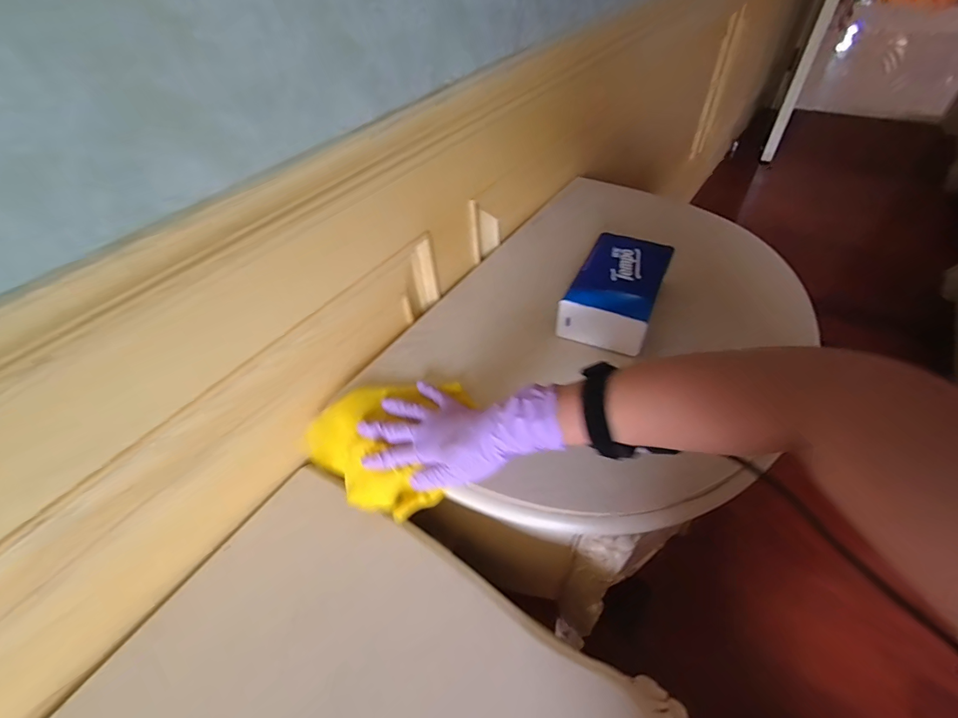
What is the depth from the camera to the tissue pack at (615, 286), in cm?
54.6
